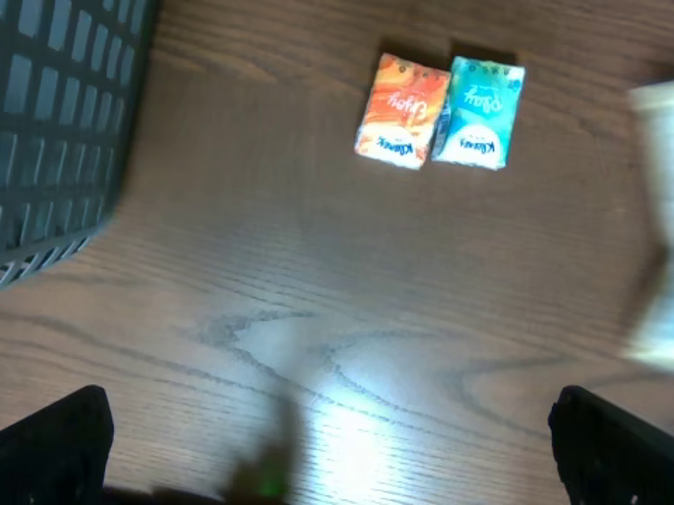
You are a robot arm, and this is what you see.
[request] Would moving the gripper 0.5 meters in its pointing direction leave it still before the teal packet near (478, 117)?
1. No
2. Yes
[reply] 1
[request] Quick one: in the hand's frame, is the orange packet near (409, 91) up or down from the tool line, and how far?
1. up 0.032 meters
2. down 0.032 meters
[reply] 1
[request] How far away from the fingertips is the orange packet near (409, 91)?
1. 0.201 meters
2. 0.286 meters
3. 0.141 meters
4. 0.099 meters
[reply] 2
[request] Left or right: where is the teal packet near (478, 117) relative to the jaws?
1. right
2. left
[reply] 1
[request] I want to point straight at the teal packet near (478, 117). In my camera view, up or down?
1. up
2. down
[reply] 1
